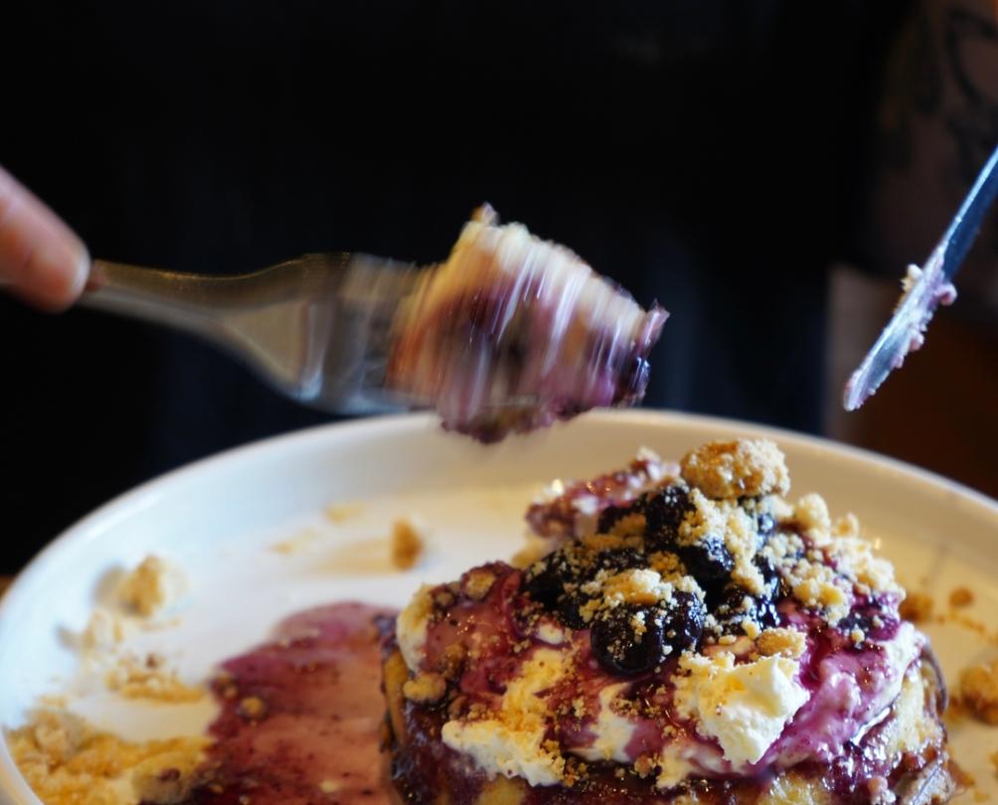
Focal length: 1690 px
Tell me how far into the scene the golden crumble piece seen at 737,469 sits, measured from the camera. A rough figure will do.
327 mm.

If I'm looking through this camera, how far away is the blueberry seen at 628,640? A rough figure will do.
294 mm.

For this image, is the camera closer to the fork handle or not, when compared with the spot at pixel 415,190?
Yes.

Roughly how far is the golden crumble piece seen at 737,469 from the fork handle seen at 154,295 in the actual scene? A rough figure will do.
115 mm.

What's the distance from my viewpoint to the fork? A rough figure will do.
318 mm.

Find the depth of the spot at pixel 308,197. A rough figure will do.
464 mm.

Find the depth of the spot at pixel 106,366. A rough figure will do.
476 mm.

